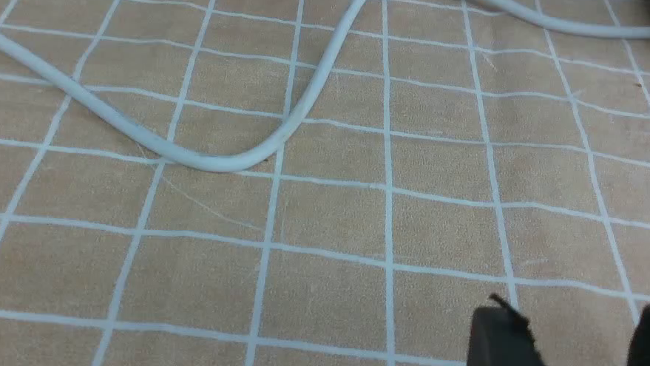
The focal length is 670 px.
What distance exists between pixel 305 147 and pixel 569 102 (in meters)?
0.158

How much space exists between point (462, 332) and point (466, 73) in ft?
0.539

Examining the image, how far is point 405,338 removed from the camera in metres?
0.235

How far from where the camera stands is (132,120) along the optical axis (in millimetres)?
273

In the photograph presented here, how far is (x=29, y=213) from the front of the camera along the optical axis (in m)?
0.237

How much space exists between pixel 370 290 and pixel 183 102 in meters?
0.120

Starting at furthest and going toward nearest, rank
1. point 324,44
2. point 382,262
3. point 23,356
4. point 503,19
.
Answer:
point 503,19 > point 324,44 > point 382,262 > point 23,356

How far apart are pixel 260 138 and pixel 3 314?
12.5 cm

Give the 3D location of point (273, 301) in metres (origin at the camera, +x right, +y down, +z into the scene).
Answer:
(-0.018, 0.042, 0.234)

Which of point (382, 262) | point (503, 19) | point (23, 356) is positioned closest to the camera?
point (23, 356)

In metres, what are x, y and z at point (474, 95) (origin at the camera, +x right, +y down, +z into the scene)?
(0.077, -0.045, 0.346)

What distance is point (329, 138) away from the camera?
299 mm

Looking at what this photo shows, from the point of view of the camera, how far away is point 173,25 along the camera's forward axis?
333 mm

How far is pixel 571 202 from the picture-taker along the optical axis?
0.304 m

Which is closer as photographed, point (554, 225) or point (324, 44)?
point (554, 225)

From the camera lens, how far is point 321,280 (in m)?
0.244

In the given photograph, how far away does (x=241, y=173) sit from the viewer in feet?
0.894

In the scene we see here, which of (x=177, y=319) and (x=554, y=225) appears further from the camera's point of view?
(x=554, y=225)

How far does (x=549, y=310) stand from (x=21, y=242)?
0.194m

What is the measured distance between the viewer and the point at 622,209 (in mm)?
308

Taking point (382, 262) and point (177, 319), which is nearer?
point (177, 319)

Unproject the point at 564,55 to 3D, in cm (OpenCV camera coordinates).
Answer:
(13.9, -7.4, 39.2)

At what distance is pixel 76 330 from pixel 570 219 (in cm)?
20.7
